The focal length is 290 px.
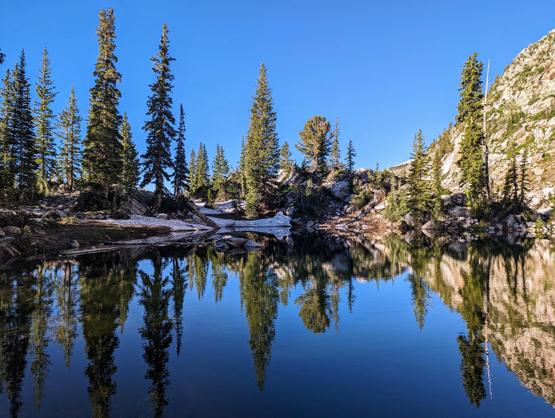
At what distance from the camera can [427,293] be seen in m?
13.0

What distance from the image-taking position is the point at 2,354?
23.0ft

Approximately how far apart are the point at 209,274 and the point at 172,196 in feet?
130

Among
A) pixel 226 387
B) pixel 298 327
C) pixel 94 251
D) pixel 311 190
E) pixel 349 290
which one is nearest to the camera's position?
pixel 226 387

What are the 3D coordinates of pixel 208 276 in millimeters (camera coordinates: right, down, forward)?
(-3860, 3782, 16500)

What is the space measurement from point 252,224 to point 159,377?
2431 inches

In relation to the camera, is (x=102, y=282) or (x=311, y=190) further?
(x=311, y=190)

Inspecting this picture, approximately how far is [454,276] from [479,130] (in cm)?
4967

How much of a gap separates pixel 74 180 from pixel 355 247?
4860 centimetres

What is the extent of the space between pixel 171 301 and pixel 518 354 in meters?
11.1

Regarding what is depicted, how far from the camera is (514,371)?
648cm

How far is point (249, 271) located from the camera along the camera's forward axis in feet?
59.1

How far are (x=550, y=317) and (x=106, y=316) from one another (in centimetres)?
1444

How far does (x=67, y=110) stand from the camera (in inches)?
2228

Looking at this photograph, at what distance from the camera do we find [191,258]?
22.1 m

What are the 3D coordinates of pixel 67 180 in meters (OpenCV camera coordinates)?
(-37.87, -5.21, 53.00)

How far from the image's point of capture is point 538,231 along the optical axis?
1720 inches

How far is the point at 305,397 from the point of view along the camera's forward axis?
5.52 meters

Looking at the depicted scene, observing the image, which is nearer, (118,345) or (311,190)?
(118,345)

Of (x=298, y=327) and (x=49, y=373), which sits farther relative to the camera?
(x=298, y=327)

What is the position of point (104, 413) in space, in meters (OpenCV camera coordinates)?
(-2.91, 3.45, 4.97)

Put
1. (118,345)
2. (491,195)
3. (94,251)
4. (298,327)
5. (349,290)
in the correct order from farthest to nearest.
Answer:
1. (491,195)
2. (94,251)
3. (349,290)
4. (298,327)
5. (118,345)

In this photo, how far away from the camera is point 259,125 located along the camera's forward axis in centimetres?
7694
